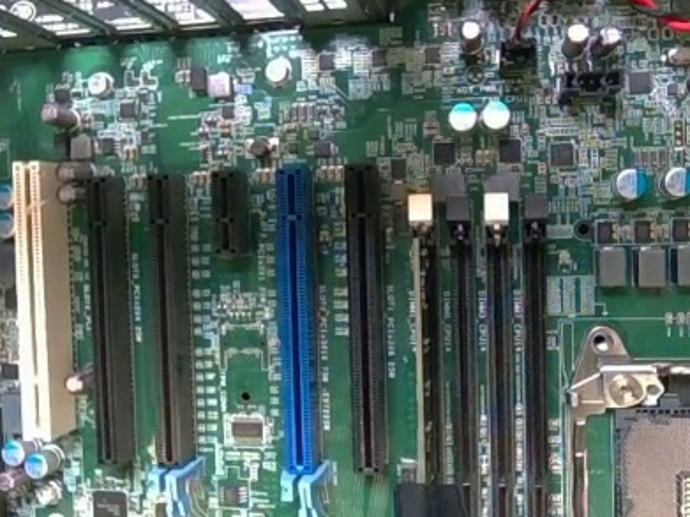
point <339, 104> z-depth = 21.1 cm
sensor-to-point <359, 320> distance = 20.8 cm
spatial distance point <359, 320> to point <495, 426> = 5.1 cm
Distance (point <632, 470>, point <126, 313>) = 16.1 cm
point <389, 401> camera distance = 21.1 cm
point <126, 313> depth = 22.5 cm
